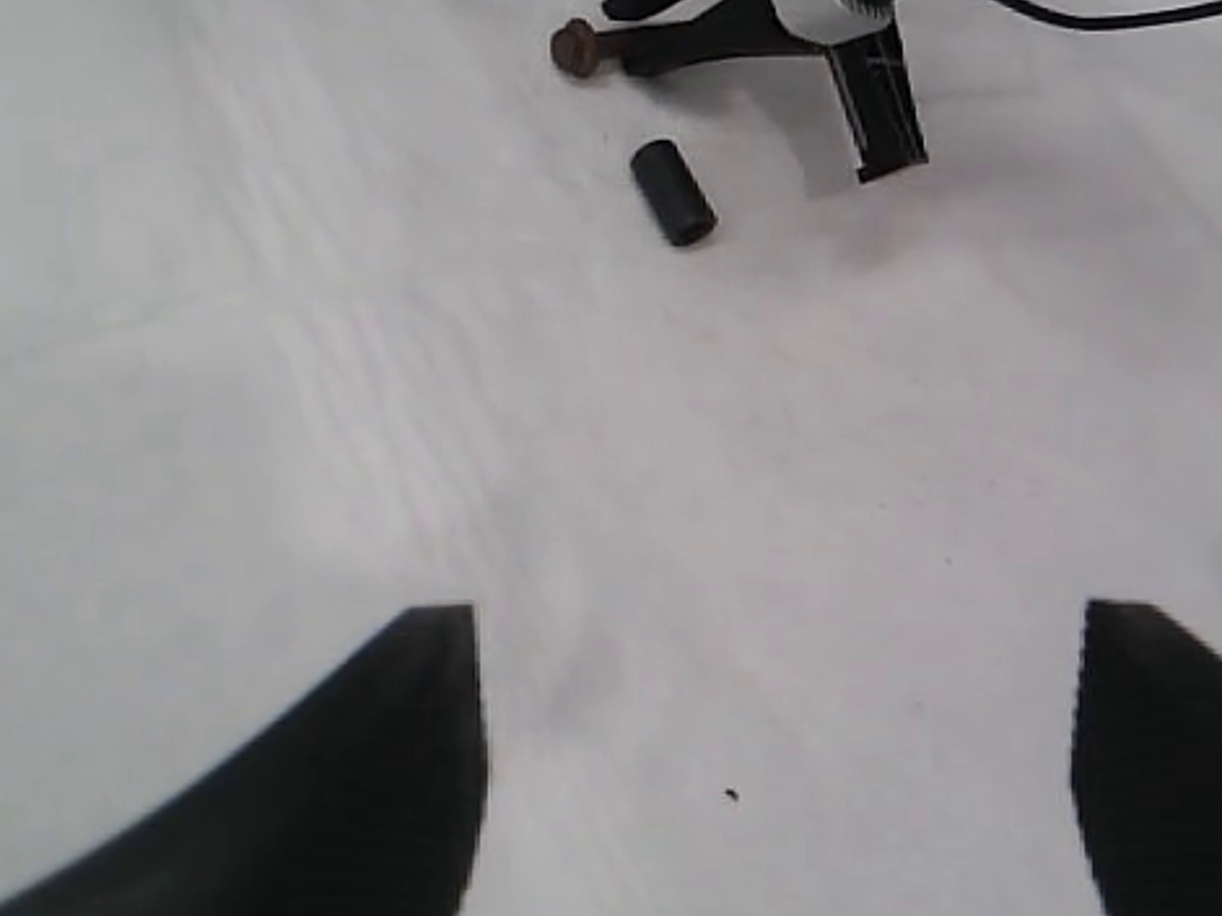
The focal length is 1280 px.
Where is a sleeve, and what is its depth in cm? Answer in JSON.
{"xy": [675, 193], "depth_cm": 43.4}
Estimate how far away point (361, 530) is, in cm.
35.6
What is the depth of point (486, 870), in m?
0.325
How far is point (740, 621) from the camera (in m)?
0.384
